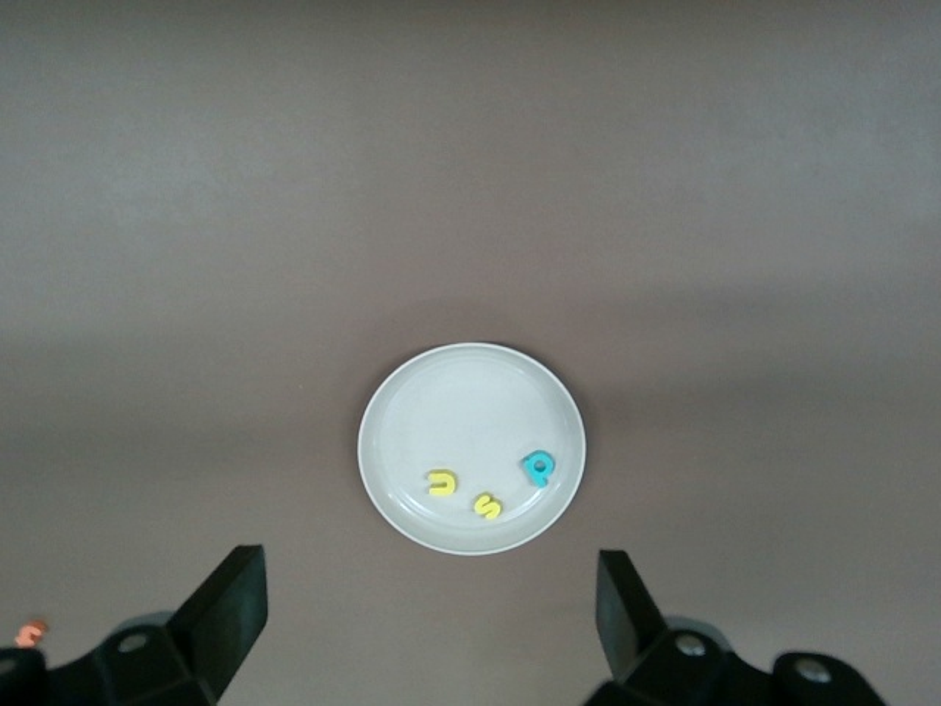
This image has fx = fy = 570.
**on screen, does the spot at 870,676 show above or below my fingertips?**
below

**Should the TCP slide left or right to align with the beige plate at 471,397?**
right

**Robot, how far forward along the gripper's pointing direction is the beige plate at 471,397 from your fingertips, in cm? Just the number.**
34

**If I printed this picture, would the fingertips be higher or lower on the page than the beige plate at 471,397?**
lower

